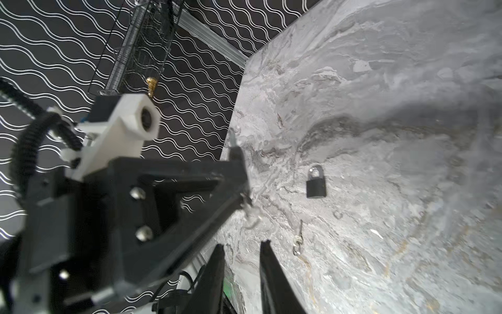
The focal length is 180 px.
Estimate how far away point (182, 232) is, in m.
0.092
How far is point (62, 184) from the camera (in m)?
0.087
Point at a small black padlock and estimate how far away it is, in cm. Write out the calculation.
Position in the image: (316, 182)
Edge pixels: (315, 165), (316, 198)
Span in the image = √((316 - 315)² + (198 - 165)²) = 33 px
Physical span ≈ 5.6 cm
Depth = focal length × physical span / span in the image = 180 × 5.6 / 33 = 30.5 cm
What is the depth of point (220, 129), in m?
0.741
